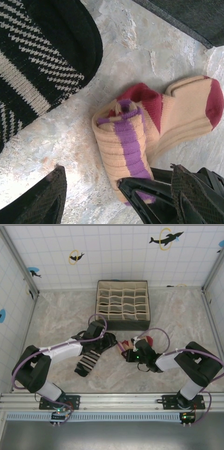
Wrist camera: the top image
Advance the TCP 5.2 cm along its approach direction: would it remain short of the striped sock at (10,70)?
Nope.
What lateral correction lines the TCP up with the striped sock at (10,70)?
Should be 6.3 cm left.
